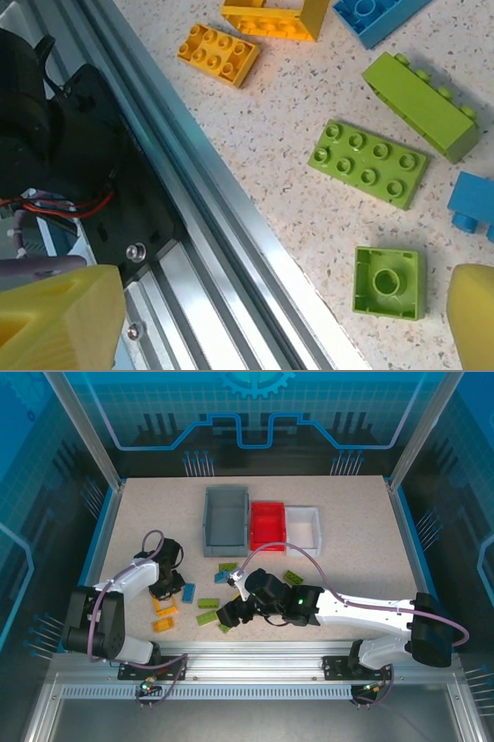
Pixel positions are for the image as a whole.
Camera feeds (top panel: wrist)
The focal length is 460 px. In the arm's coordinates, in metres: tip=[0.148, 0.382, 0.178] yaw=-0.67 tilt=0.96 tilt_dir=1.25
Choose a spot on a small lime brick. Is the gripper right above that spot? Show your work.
Small lime brick: at (391, 279)
Where the gripper would land: (423, 305)
Error right in the image ≈ -0.014 m
Error up in the image ≈ 0.012 m
Image right, in the arm's axes = (cos(yaw), sin(yaw)) = (cos(-0.67), sin(-0.67)) = (0.784, -0.621)
Image up, in the arm's axes = (-sin(yaw), cos(yaw)) = (0.621, 0.784)
Move = error right × image right + error up × image up = -0.014 × (0.784, -0.621) + 0.012 × (0.621, 0.784) = (-0.004, 0.018) m
Goal = tip + move = (0.148, 0.382) + (-0.004, 0.018) = (0.144, 0.400) m
Distance to move = √((-0.004)² + 0.018²) = 0.018 m
Lined up (within 0.02 m)? 0.018 < 0.02, so yes
